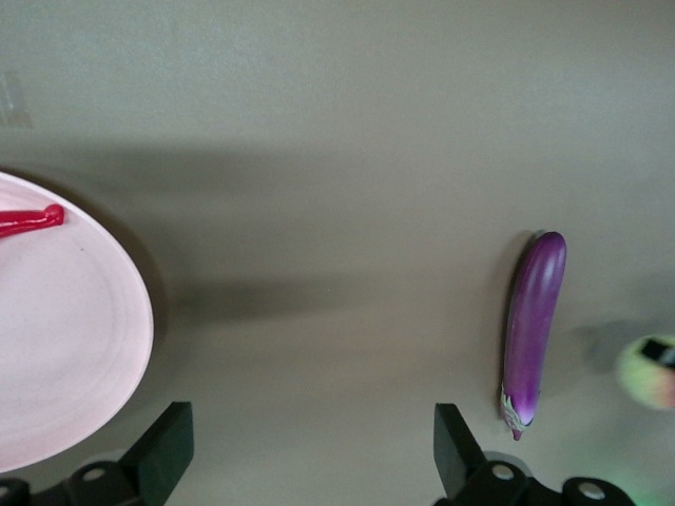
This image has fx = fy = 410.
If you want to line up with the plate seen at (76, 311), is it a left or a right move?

Left

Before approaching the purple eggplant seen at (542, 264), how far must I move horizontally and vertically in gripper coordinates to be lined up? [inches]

Right by 7.6 inches, up by 1.5 inches

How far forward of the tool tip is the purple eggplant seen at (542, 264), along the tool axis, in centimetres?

21.1 centimetres

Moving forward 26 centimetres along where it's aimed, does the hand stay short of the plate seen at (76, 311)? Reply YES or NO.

NO

